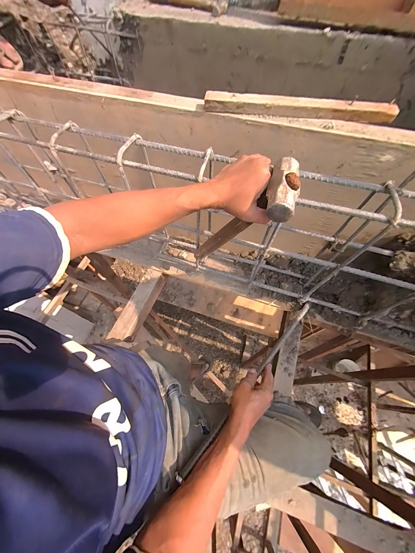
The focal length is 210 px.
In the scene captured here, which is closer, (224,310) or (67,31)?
(67,31)

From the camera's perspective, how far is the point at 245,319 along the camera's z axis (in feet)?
5.62

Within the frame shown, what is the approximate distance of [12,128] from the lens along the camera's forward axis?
0.51 m

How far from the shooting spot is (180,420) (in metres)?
0.43

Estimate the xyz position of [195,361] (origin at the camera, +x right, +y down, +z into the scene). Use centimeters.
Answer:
(-7.0, 51.2, 126.6)

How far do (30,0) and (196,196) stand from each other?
4.407 ft

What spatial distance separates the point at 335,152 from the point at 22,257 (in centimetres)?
52.6

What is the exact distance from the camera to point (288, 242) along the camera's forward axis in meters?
0.62

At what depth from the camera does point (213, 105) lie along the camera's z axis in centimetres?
40.0

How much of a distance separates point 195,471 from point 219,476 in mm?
42

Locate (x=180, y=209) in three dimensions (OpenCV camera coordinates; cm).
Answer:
(-4.4, -10.8, 34.1)

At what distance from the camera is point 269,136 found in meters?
0.41

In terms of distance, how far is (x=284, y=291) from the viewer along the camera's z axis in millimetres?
610

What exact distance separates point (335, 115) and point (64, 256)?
1.709ft

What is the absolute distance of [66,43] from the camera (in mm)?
996

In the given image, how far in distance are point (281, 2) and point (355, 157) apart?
680mm

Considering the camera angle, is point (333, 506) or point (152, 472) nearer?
point (152, 472)

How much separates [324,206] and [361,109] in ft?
0.68

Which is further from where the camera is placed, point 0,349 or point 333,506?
point 333,506

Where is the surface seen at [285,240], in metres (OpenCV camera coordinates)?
(0.230, -0.107, 0.620)

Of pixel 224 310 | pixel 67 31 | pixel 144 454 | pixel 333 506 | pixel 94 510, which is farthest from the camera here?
pixel 224 310

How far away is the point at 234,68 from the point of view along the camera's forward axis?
2.567 ft

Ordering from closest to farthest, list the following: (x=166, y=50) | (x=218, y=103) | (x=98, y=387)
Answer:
1. (x=98, y=387)
2. (x=218, y=103)
3. (x=166, y=50)
